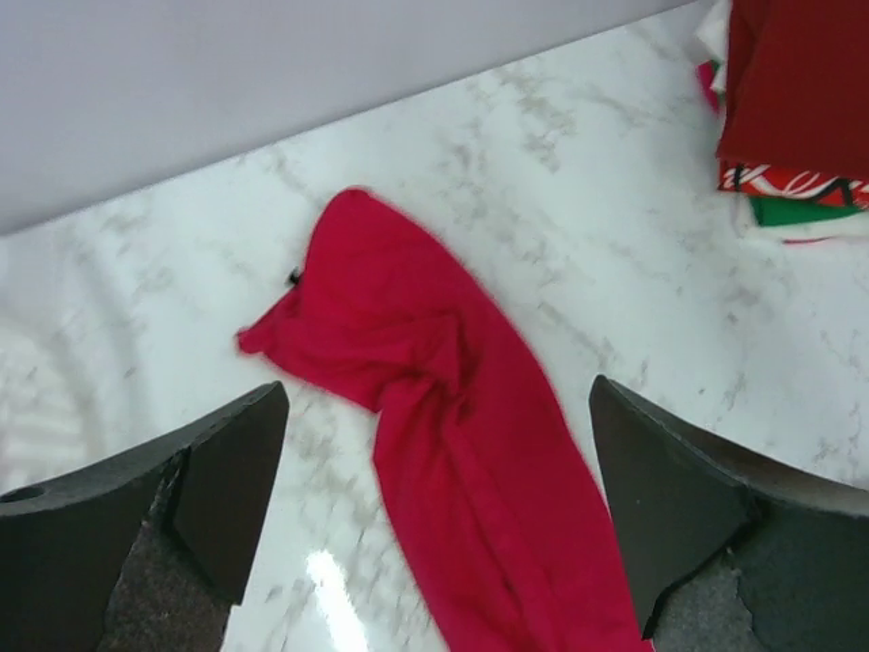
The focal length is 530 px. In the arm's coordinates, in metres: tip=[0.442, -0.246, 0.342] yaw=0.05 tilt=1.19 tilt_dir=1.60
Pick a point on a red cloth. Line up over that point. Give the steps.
Red cloth: at (496, 510)
Where the gripper would land: (426, 463)
Error right in the picture ~ 0.059 m
Error up in the picture ~ -0.039 m
Picture right, in the arm's axes = (cos(yaw), sin(yaw)) = (cos(0.05), sin(0.05)) = (0.999, 0.050)
Picture up, in the arm's axes = (-sin(yaw), cos(yaw)) = (-0.050, 0.999)
Move = error right * picture right + error up * picture up = 0.059 * (0.999, 0.050) + (-0.039) * (-0.050, 0.999) = (0.061, -0.036) m
New position = tip + move = (0.442, -0.246) + (0.061, -0.036) = (0.503, -0.282) m
Length of the move = sqrt(0.061**2 + (-0.036)**2) = 0.071 m
Lined up before the move (within 0.02 m)? 0.071 >= 0.02, so no
